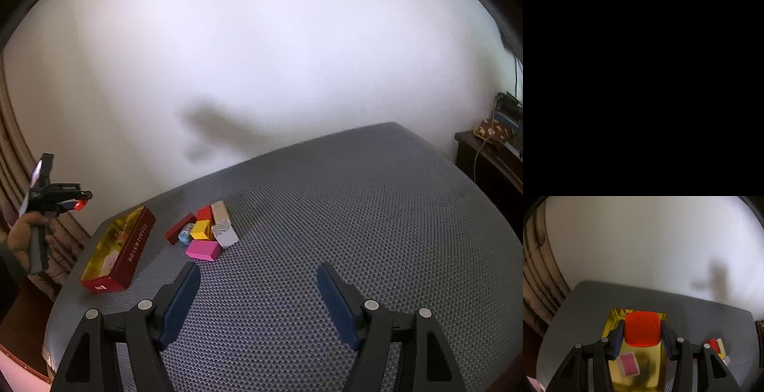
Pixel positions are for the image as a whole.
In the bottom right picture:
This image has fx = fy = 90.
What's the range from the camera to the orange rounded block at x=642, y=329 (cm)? 10.2 centimetres
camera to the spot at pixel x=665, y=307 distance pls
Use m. 0.385 metres
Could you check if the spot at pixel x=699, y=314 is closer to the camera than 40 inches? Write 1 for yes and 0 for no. 1
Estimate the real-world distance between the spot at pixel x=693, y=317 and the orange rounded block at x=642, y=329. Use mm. 339 millimetres
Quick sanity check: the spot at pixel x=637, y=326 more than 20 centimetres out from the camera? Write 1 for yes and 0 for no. 0
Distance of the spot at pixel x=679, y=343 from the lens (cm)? 7.1 centimetres
